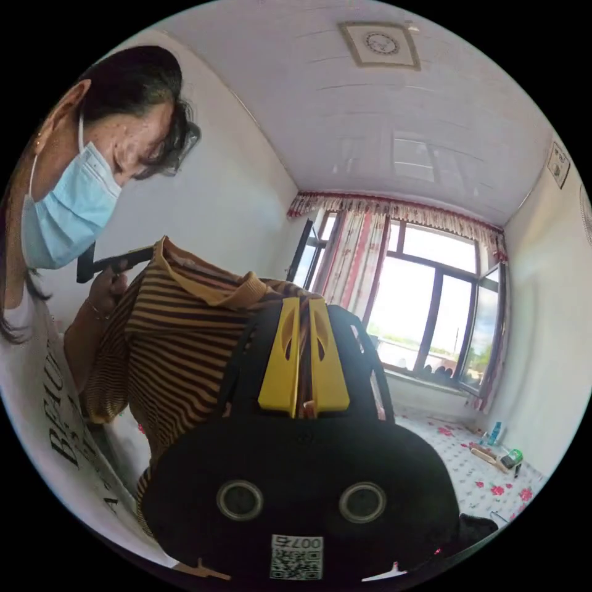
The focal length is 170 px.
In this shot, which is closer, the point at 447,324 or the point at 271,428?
the point at 271,428

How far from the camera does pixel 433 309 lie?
1981 mm

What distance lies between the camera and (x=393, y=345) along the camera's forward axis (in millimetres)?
2129

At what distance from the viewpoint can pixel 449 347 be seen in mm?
1821

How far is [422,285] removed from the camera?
2089 mm

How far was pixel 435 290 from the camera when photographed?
2.006 m

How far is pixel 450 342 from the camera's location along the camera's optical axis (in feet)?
5.999

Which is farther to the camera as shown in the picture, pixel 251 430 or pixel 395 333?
pixel 395 333

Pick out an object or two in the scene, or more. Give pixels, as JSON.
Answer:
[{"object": "floral bed cover", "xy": [487, 481]}, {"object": "striped long sleeve", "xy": [179, 345]}]

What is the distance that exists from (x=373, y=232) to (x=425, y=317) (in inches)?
55.90

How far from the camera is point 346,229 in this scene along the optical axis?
2.442 m

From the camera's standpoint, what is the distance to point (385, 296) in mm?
2241

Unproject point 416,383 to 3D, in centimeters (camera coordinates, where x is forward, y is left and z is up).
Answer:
(185.4, -159.5, -109.9)

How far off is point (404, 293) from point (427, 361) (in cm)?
101.1

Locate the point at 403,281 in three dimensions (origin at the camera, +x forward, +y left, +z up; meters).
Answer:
(2.186, -1.501, 0.284)

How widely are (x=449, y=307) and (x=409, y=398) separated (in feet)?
4.544

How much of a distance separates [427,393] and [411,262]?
1862mm
